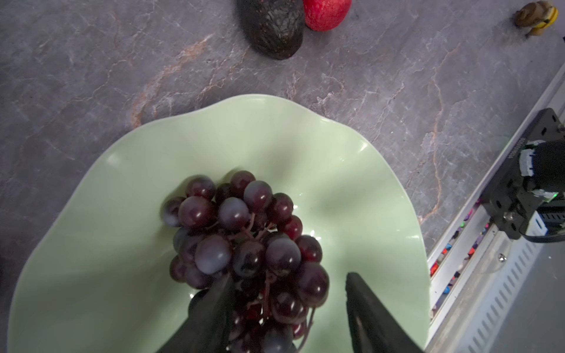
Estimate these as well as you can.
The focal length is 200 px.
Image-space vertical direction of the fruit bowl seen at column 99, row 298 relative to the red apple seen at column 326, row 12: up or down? down
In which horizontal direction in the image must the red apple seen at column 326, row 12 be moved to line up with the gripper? left
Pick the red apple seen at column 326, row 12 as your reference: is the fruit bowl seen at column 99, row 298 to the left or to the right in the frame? left
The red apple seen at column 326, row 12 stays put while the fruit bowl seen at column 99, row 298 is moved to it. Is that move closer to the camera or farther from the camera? farther
